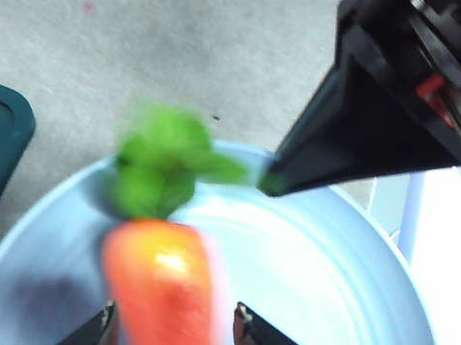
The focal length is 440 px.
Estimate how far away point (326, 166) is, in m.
0.20
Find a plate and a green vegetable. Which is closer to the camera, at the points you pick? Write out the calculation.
Plate: pixel (304, 257), depth ≈ 27.4 cm
Green vegetable: pixel (166, 152), depth ≈ 21.0 cm
Comparison: 21.0 < 27.4
Closer to the camera: green vegetable
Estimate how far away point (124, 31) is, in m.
0.34
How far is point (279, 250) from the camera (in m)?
0.27
